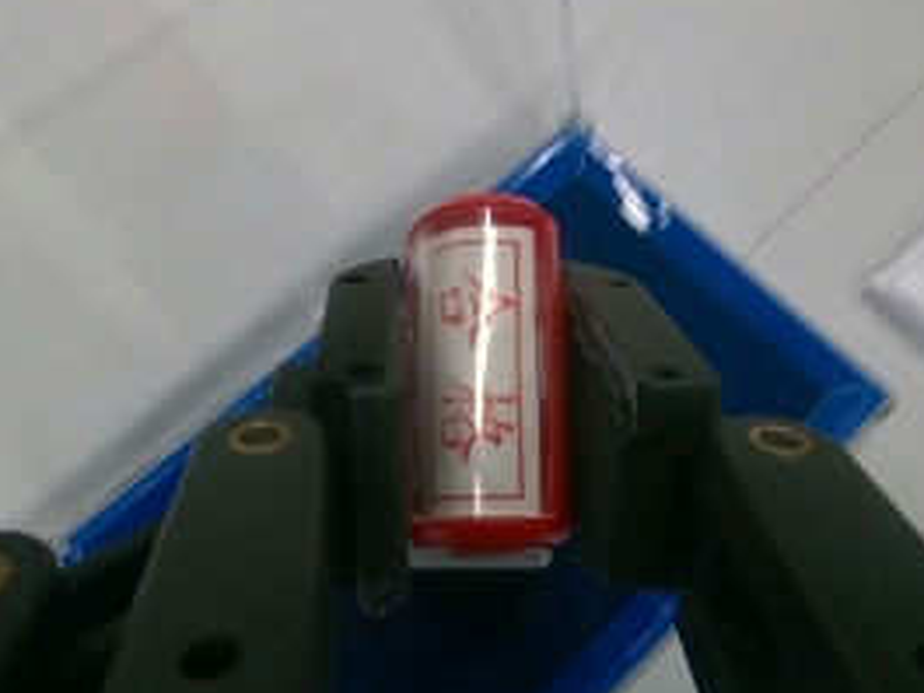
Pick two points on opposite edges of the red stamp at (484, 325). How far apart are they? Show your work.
Physical size ≈ 4.8 cm
Edge pixels: (482, 194), (490, 551)
Size in pixels = √((490 − 482)² + (551 − 194)²) = 357 px
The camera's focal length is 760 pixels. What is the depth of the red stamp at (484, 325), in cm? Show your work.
Depth = focal length × physical size ÷ size in pixels = 760 × 4.8 ÷ 357 = 10.2 cm
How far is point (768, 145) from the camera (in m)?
0.178
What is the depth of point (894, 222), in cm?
17.2
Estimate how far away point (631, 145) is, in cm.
17.8
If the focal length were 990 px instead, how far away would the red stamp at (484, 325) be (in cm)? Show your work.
Depth = focal length × physical size ÷ size in pixels = 990 × 4.8 ÷ 357 = 13.3 cm
